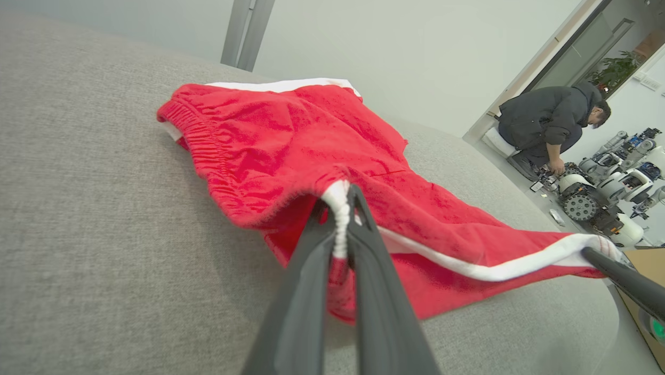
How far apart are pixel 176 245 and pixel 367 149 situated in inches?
8.48

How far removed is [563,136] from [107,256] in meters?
2.666

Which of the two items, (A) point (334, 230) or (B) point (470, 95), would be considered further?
(B) point (470, 95)

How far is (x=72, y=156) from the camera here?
14.8 cm

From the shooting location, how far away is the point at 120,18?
47.4 cm

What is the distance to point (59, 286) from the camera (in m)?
0.109

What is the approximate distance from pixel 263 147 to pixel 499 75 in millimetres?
1109

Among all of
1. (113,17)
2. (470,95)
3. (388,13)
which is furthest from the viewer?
(470,95)

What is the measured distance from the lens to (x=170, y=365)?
11.2 centimetres

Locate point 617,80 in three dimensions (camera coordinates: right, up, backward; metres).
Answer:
(3.931, 1.463, -3.325)

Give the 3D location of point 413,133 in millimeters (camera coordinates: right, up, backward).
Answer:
(141, 94, -449)

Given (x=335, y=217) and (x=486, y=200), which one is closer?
(x=335, y=217)

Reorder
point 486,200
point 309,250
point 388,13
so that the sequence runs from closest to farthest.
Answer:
point 309,250
point 486,200
point 388,13

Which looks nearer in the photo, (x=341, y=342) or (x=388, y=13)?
(x=341, y=342)

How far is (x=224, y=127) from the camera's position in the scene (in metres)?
0.178

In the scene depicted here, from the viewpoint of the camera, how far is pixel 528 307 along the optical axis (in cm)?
27.2

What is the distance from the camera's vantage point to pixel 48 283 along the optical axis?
0.107m

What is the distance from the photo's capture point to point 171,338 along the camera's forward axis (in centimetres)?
11.8

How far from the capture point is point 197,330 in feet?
0.408

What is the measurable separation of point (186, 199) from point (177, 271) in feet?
0.156

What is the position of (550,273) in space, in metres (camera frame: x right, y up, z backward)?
(0.188, -0.074, -0.221)

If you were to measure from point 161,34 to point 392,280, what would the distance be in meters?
0.676

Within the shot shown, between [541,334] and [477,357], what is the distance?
118 millimetres
